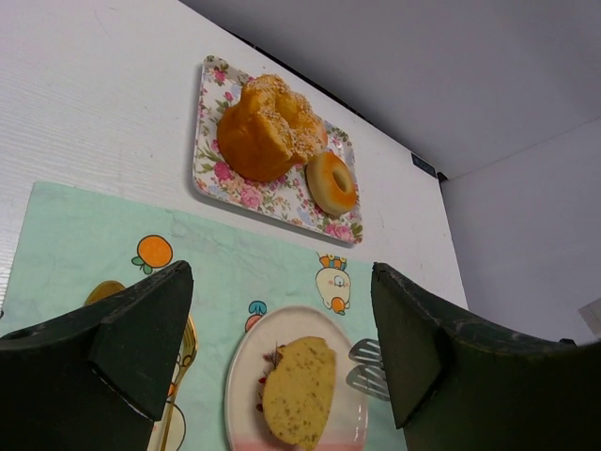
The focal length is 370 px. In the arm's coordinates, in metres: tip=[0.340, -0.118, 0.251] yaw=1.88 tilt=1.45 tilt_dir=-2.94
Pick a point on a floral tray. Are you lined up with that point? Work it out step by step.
Floral tray: pixel (283, 199)
Spot straight below the gripper: (95, 353)
Gap right in the picture ≈ 0.182 m
Gap up in the picture ≈ 0.231 m
Picture right, in the arm's axes = (cos(yaw), sin(yaw)) = (cos(1.88), sin(1.88)) = (-0.304, 0.953)
Picture up, in the arm's axes = (-sin(yaw), cos(yaw)) = (-0.953, -0.304)
Move = gap right · picture right + gap up · picture up = 0.182 · (-0.304, 0.953) + 0.231 · (-0.953, -0.304) = (-0.275, 0.103) m
Goal = tip + move = (0.340, -0.118) + (-0.275, 0.103) = (0.065, -0.015) m
Distance to move = √((-0.275)² + 0.103²) = 0.294 m
Lined up (within 0.02 m)? 0.294 ≥ 0.02, so no
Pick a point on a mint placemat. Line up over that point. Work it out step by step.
Mint placemat: pixel (84, 239)
Spot straight below the gripper: (95, 353)
Gap right in the picture ≈ -0.034 m
Gap up in the picture ≈ 0.093 m
Picture right, in the arm's axes = (cos(yaw), sin(yaw)) = (cos(1.88), sin(1.88)) = (-0.304, 0.953)
Picture up, in the arm's axes = (-sin(yaw), cos(yaw)) = (-0.953, -0.304)
Move = gap right · picture right + gap up · picture up = -0.034 · (-0.304, 0.953) + 0.093 · (-0.953, -0.304) = (-0.078, -0.061) m
Goal = tip + move = (0.340, -0.118) + (-0.078, -0.061) = (0.262, -0.179) m
Distance to move = √((-0.078)² + (-0.061)²) = 0.099 m
Already lined up (within 0.02 m)? 0.099 ≥ 0.02, so no
